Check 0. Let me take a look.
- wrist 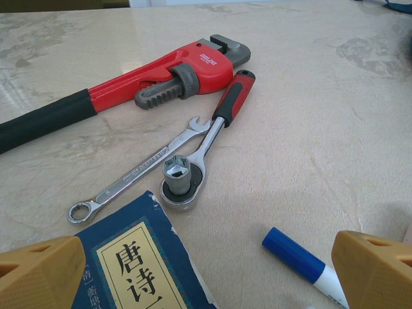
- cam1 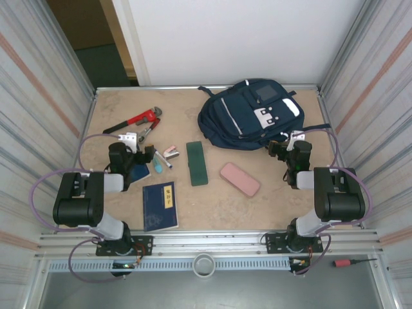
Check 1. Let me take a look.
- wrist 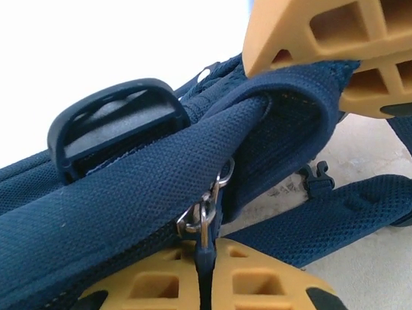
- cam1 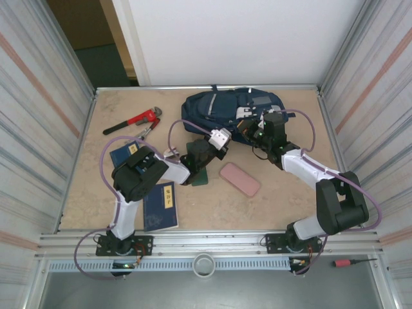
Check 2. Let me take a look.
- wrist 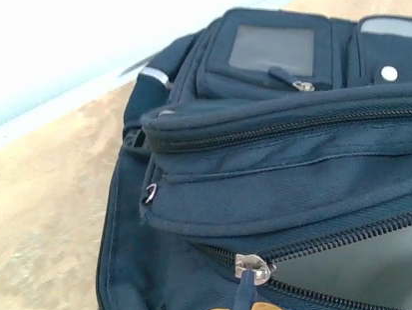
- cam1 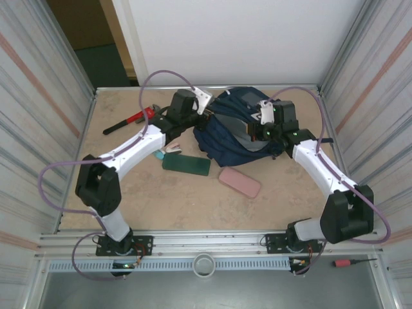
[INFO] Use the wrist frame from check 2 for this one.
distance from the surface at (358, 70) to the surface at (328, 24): 3.2 inches
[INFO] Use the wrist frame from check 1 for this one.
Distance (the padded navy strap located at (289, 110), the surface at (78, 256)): 2.3 inches
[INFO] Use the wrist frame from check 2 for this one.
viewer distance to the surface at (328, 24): 15.9 inches
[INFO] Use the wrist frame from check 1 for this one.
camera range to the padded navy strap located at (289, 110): 2.9 inches
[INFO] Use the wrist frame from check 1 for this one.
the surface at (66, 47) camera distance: 16.9 inches
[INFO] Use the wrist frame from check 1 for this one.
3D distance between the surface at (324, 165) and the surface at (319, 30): 9.7 inches
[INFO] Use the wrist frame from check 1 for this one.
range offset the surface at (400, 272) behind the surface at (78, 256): 5.5 inches
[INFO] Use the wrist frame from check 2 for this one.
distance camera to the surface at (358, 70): 13.7 inches
